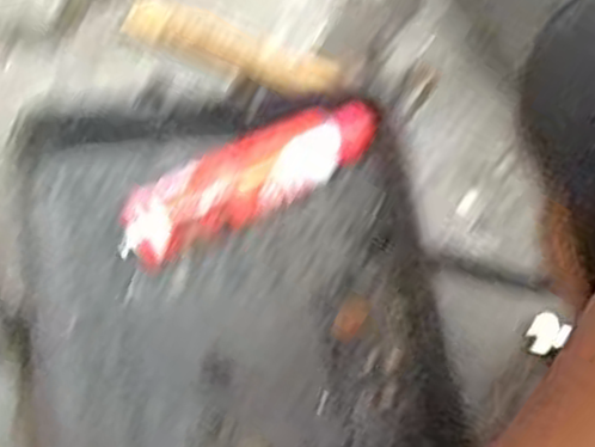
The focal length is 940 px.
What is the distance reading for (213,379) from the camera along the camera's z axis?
68.2 centimetres

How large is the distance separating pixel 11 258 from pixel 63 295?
78 millimetres

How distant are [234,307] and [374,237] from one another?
0.124 metres

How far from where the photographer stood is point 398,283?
0.731 m

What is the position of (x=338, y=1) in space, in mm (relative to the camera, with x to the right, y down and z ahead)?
(35, -198, 889)

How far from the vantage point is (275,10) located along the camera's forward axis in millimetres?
880

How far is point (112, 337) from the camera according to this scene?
0.681 metres

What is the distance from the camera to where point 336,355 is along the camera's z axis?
27.54 inches

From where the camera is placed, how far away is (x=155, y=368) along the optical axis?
26.65 inches

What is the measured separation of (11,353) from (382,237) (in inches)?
11.88

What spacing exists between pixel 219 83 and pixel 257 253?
0.190 m

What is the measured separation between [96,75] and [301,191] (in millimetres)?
246

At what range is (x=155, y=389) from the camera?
670 millimetres

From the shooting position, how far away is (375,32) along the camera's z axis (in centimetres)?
88.8

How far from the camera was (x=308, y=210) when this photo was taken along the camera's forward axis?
73.8cm

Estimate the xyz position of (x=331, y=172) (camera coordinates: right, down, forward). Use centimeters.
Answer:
(2.4, -3.7, 71.8)

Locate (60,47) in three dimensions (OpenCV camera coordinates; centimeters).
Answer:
(-21.0, -15.4, 84.1)

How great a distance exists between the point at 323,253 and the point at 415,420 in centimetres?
14.4
